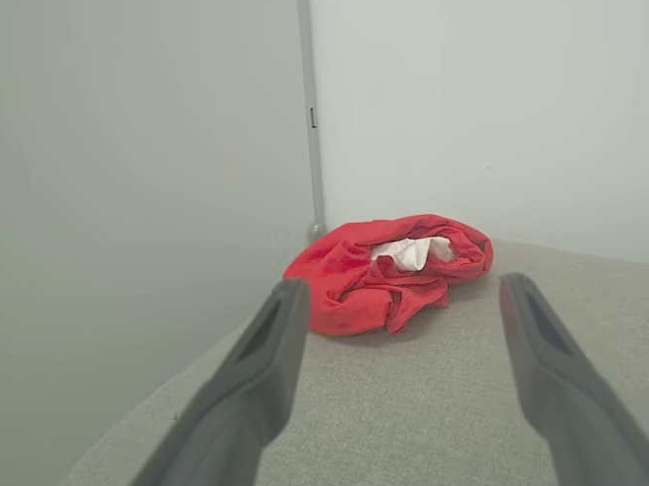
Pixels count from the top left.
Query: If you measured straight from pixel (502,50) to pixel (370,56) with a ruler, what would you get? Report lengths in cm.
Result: approx. 23.2 cm
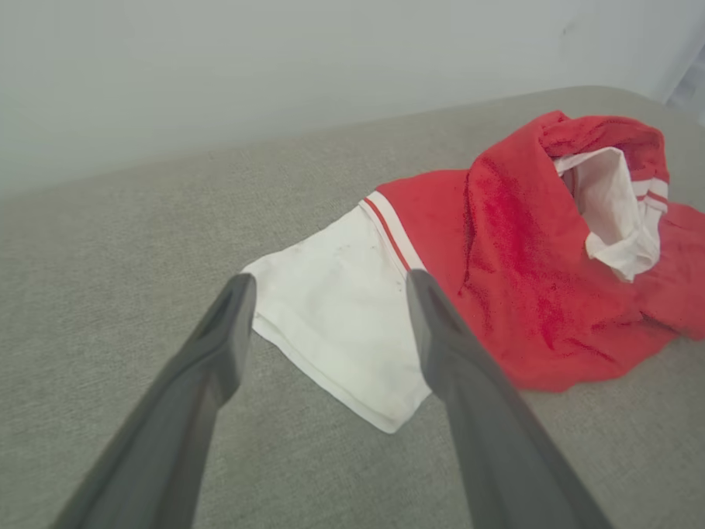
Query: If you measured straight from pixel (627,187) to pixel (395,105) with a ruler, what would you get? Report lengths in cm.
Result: approx. 47.1 cm
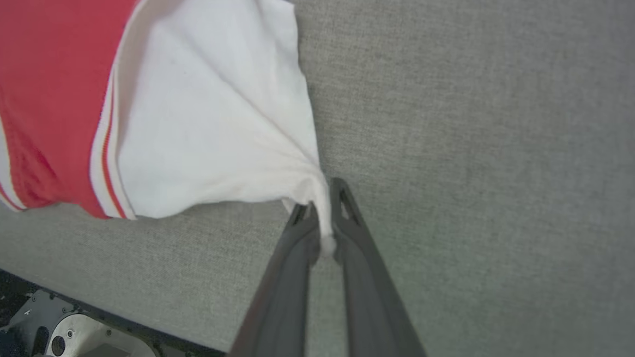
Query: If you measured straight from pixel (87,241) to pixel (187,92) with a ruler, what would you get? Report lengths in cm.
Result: approx. 10.6 cm
